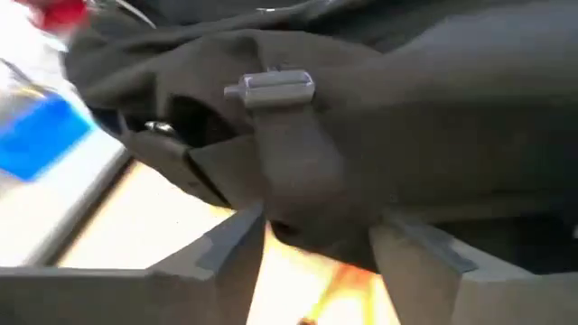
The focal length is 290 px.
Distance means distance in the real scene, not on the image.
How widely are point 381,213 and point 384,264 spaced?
0.02m

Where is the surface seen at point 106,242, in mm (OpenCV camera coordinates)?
(-192, 80, 300)

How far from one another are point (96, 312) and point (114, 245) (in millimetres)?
309

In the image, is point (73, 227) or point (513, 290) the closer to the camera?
point (513, 290)

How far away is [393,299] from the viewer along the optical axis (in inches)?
3.38

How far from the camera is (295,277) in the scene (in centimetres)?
21.4

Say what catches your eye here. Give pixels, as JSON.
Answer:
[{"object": "strap", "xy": [293, 171]}]

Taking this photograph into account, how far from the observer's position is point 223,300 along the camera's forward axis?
0.06m

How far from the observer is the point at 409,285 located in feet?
0.25

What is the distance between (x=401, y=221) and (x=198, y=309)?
0.06 metres

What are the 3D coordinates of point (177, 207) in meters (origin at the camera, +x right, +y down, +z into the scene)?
(-0.117, 0.043, 0.300)

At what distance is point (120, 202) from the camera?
0.33 metres

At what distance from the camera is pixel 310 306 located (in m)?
0.20

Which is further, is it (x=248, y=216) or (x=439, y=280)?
(x=248, y=216)

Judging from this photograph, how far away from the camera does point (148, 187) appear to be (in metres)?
0.34

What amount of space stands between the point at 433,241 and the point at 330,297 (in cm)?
14.5

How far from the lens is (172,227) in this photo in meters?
0.28

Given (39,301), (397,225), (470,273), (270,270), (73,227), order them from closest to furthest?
(39,301) < (470,273) < (397,225) < (270,270) < (73,227)
